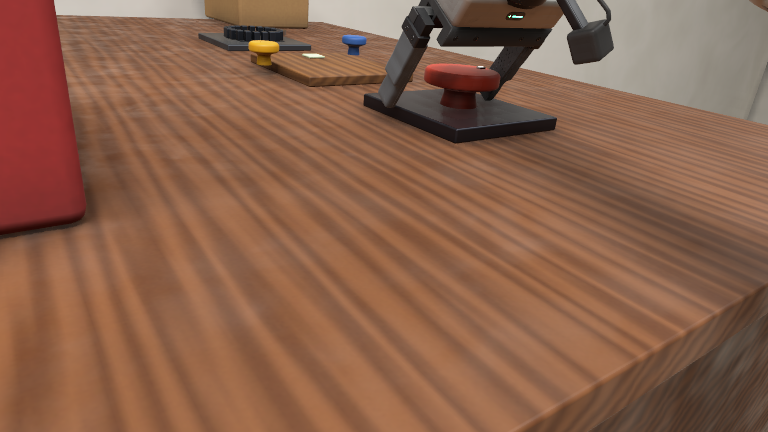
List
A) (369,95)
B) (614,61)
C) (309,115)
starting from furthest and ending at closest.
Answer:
(614,61), (369,95), (309,115)

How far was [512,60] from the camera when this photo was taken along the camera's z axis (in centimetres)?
50.8

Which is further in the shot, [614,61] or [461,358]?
[614,61]

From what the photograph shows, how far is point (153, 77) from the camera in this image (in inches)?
23.20

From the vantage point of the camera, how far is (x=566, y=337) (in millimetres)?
208

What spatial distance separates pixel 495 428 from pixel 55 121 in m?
0.220

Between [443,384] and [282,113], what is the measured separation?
364 millimetres

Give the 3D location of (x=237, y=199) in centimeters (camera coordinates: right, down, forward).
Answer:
(-8.3, -0.9, 30.4)

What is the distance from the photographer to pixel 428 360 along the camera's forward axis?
0.620ft

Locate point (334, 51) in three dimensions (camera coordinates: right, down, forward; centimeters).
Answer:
(-8.3, -27.5, 89.7)

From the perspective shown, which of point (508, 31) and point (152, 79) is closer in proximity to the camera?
point (508, 31)

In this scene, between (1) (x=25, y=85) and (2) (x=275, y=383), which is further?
(1) (x=25, y=85)

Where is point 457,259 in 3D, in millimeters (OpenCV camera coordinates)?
(36, 21, 259)

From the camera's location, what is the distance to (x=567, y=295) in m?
0.237

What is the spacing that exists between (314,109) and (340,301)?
0.330m

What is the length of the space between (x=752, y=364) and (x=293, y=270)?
312 mm

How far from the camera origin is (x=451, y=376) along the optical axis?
0.182m

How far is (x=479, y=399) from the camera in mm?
173

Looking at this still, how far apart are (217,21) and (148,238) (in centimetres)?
106.6

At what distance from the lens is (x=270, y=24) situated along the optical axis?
3.739ft

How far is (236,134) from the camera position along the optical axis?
16.49 inches

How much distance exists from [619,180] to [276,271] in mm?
273

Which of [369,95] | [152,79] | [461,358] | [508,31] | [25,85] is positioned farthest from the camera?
[152,79]
